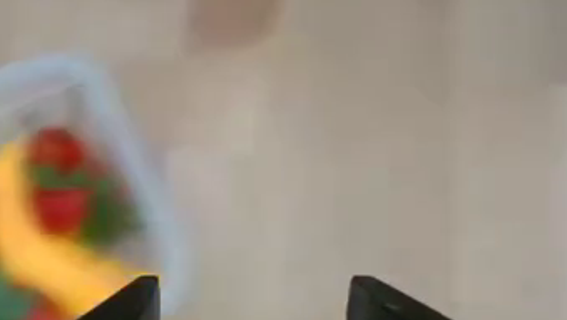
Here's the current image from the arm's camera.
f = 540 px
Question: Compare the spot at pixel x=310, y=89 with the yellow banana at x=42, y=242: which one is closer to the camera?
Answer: The yellow banana at x=42, y=242, by the look of it.

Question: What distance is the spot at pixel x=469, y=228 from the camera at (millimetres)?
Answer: It's roughly 263 millimetres from the lens.

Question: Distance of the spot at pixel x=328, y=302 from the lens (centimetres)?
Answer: Somewhere near 24.3 centimetres.

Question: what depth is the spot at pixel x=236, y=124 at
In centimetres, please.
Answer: 27.0 centimetres from the camera.

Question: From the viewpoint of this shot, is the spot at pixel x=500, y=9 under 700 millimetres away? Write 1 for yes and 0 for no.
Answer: 1

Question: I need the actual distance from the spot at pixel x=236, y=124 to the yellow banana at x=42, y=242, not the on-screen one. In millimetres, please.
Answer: They're about 110 millimetres apart.

